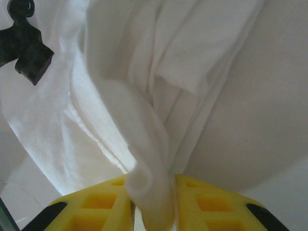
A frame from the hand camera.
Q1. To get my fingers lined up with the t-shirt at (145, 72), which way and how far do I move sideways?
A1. 0.7 centimeters to the left

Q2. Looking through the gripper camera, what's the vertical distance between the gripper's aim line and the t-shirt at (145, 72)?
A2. 4.3 centimeters up

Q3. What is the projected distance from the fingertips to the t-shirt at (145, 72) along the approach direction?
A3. 4.9 centimeters

